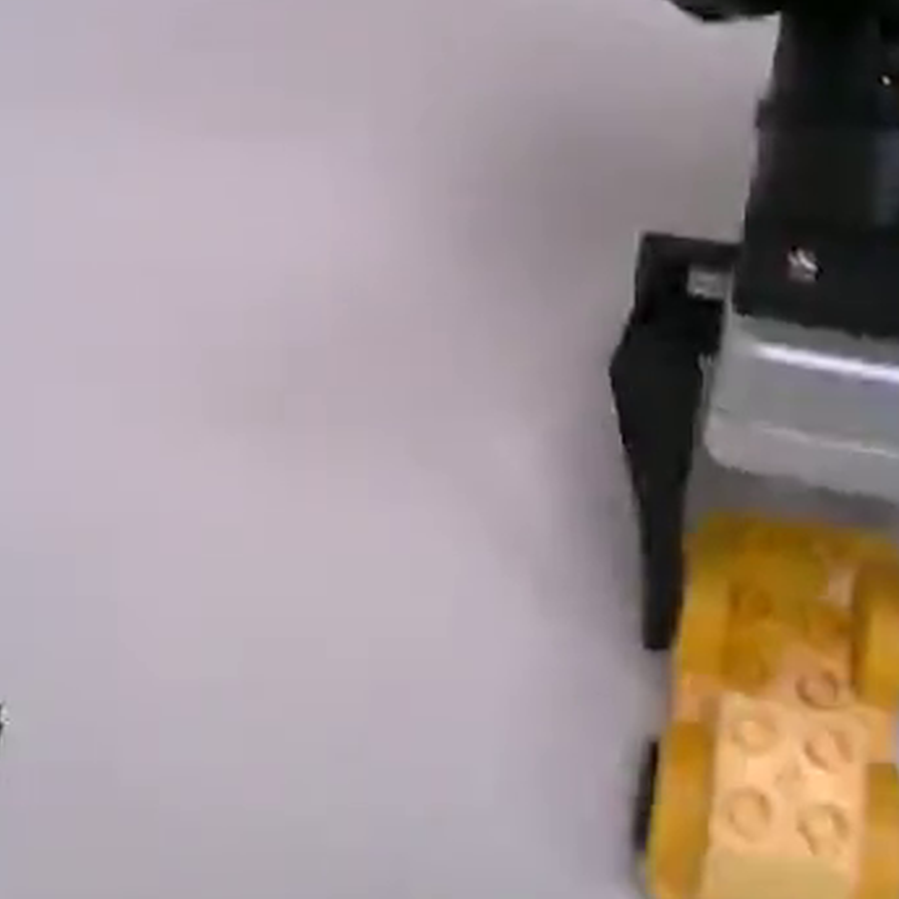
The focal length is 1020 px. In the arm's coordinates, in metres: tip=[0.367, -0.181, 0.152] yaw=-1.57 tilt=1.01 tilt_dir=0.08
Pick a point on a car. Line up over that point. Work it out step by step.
Car: pixel (793, 722)
Going straight down, the gripper lands at: (583, 838)
Offset right in the image ≈ 0.050 m
Offset up in the image ≈ 0.020 m
Image right, in the arm's axes = (cos(yaw), sin(yaw)) = (cos(-1.57), sin(-1.57)) = (0.001, -1.000)
Image up, in the arm's axes = (-sin(yaw), cos(yaw)) = (1.000, 0.001)
Move = offset right × image right + offset up × image up = 0.050 × (0.001, -1.000) + 0.020 × (1.000, 0.001) = (0.020, -0.050) m
Target = tip + move = (0.367, -0.181) + (0.020, -0.050) = (0.387, -0.231) m
Length of the move = √(0.020² + (-0.050)²) = 0.054 m
Lined up before moving (within 0.02 m)? 0.054 ≥ 0.02, so no
